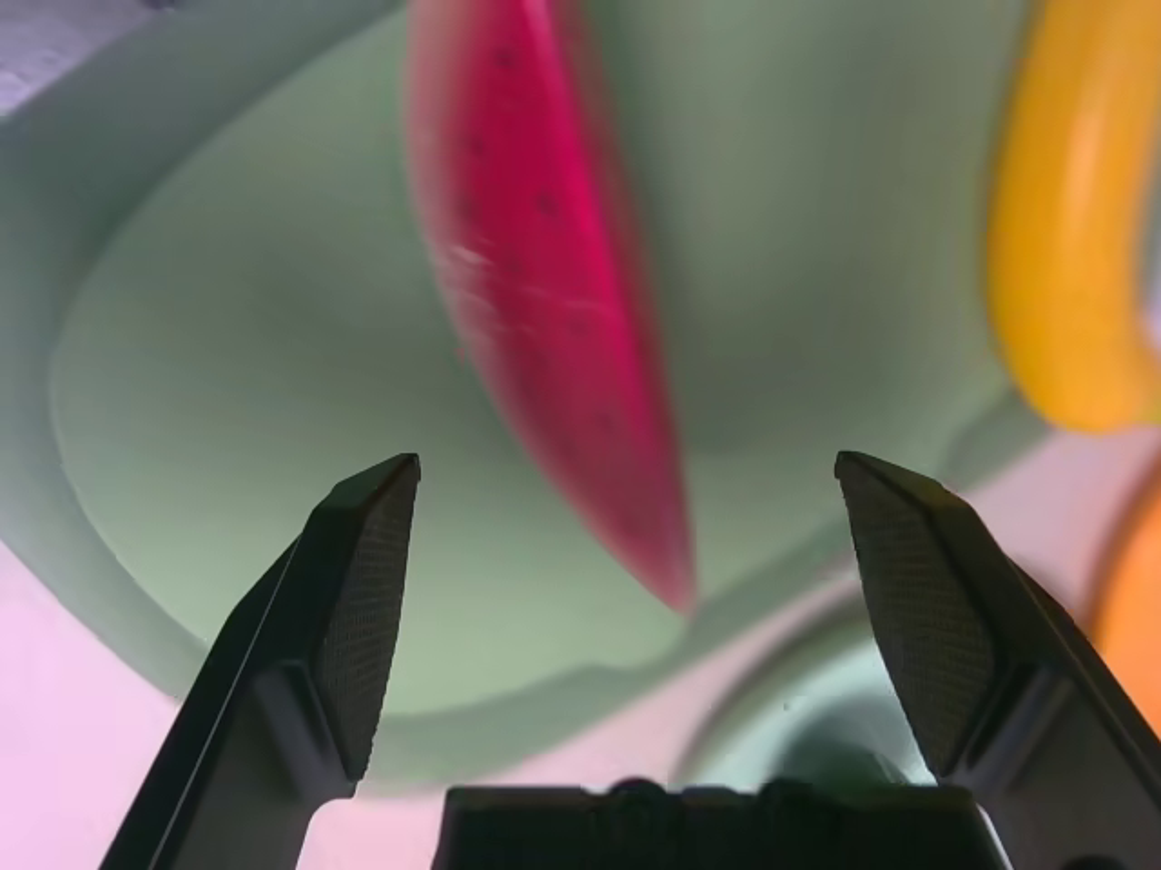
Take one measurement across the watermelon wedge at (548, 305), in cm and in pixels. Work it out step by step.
Actual span ≈ 4.8 cm
Edge pixels: (457, 327), (644, 284)
Span in the image = √((644 − 457)² + (327 − 284)²) = 192 px
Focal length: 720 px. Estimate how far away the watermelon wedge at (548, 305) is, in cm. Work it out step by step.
Distance = focal length × actual span ÷ span in the image = 720 × 4.8 ÷ 192 = 18.0 cm
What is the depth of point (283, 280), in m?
0.158
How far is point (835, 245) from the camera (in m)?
0.188
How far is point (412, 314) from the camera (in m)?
0.168
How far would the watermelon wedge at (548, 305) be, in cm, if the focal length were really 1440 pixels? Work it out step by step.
Distance = focal length × actual span ÷ span in the image = 1440 × 4.8 ÷ 192 = 36.0 cm
